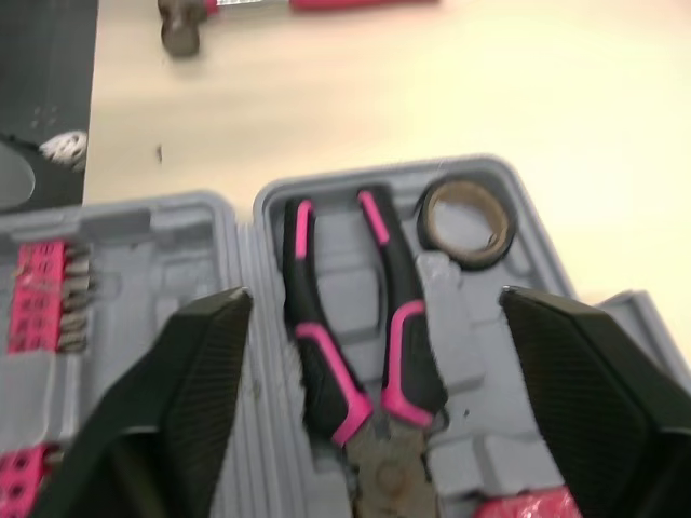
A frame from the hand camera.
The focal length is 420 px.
Which lies at a shorter distance from the camera: the spot at pixel (x=158, y=30) or the spot at pixel (x=523, y=186)?
It looks like the spot at pixel (x=523, y=186) is nearer.
How much more remote from the camera is the spot at pixel (x=98, y=46) than the spot at pixel (x=37, y=369)? I need it in millimeters.
Close to 95 millimeters.
how far apart the spot at pixel (x=37, y=369) and the spot at pixel (x=346, y=383)
I need it in millimeters.
Estimated: 106 millimeters.
How much distance separates the camera from the spot at pixel (x=346, y=383)? I need it in millimeters.
Approximately 146 millimeters.
